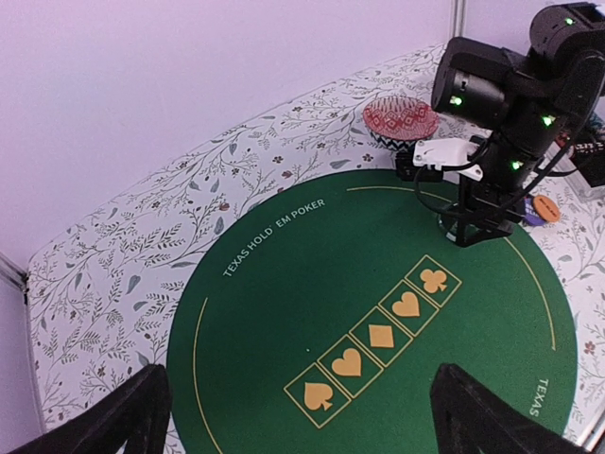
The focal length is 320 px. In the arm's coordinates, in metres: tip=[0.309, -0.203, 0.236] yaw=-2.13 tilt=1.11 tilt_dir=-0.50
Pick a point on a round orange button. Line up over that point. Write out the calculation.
Round orange button: pixel (546, 208)
Going straight down, the gripper lands at: (330, 420)
Offset right in the picture ~ 0.318 m
Offset up in the picture ~ 0.216 m
Picture right, in the arm's axes = (cos(yaw), sin(yaw)) = (cos(-2.13), sin(-2.13)) = (-0.531, -0.848)
Picture up, in the arm's axes = (-sin(yaw), cos(yaw)) = (0.848, -0.531)
Move = offset right * picture right + offset up * picture up = 0.318 * (-0.531, -0.848) + 0.216 * (0.848, -0.531) = (0.014, -0.384) m
Goal = tip + move = (0.309, -0.203) + (0.014, -0.384) = (0.323, -0.587) m
Length of the move = sqrt(0.014**2 + (-0.384)**2) = 0.384 m
Lined up before the move (within 0.02 m)? 0.384 >= 0.02, so no
